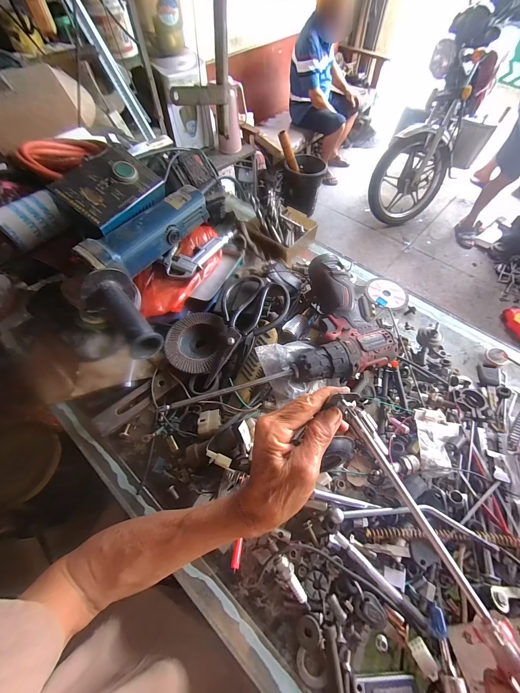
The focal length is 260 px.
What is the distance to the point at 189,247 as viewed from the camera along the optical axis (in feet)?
1.530

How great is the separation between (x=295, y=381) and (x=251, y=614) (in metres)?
0.250

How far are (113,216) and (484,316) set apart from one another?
2.133 meters

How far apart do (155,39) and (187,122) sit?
0.341m

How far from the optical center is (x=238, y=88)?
147.4cm

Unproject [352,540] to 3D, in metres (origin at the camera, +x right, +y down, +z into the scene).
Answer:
(0.100, 0.210, 0.282)

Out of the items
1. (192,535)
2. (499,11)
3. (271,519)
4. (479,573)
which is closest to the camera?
(271,519)

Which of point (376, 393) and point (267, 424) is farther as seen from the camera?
point (376, 393)

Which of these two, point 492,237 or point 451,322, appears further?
point 492,237

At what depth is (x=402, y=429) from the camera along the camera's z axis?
1.122 feet

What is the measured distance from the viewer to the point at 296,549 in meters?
0.286

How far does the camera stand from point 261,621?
10.52 inches

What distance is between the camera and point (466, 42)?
1528mm

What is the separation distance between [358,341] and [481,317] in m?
1.899

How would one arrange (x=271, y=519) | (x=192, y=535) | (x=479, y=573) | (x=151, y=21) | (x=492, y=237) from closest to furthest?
(x=271, y=519) < (x=192, y=535) < (x=479, y=573) < (x=151, y=21) < (x=492, y=237)

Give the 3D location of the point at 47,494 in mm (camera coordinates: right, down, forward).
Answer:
(-776, 541, 951)

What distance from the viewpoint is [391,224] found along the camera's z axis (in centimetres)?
212.1

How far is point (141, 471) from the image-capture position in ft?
1.081

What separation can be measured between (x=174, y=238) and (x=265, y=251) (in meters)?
0.168

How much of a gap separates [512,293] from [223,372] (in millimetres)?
2286

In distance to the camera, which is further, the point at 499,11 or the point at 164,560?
the point at 499,11

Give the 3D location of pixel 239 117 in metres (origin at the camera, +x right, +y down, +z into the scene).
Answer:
(-0.126, -1.444, 1.644)

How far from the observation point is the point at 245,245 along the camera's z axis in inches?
19.63
